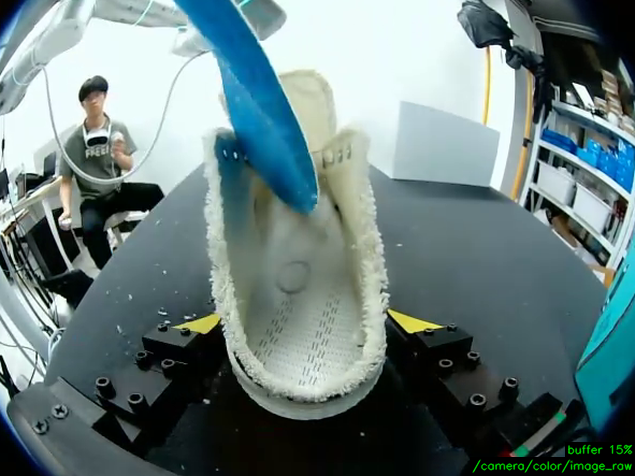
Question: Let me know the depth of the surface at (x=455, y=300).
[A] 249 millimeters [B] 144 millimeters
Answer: [B] 144 millimeters

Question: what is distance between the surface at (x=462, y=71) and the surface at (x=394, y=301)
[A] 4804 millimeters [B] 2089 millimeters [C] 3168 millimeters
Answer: [B] 2089 millimeters

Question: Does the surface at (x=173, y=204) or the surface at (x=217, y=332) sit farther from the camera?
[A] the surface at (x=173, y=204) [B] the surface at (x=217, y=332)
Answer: [A] the surface at (x=173, y=204)

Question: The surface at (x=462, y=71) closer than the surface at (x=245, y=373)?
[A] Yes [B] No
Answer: [B] No

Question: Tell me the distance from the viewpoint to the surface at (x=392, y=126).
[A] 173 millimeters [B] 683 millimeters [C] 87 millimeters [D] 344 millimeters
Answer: [D] 344 millimeters

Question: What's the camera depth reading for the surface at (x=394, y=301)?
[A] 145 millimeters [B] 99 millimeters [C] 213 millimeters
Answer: [A] 145 millimeters

